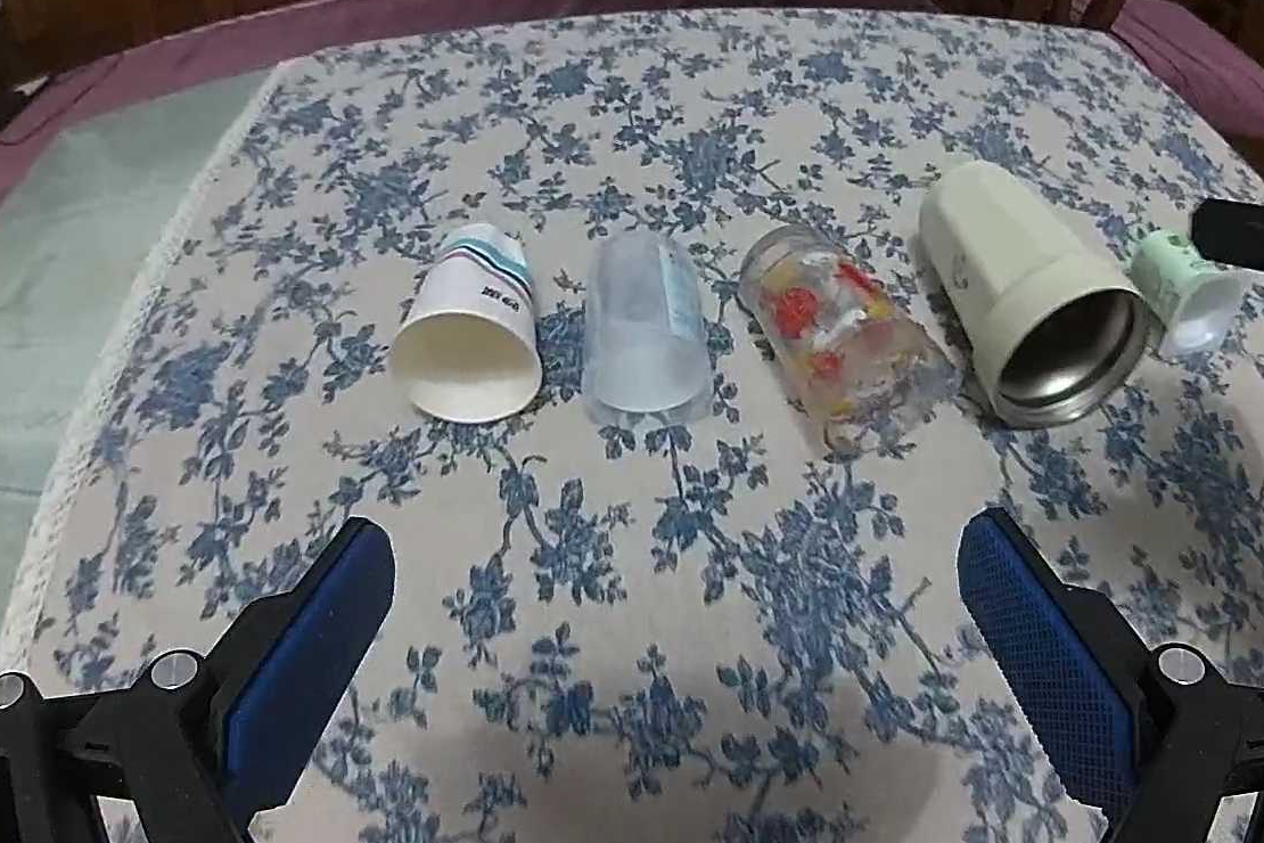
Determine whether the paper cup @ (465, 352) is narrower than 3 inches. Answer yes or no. yes
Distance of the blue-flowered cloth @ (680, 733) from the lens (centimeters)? 23.0 centimeters
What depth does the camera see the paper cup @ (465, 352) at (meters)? 0.306 meters
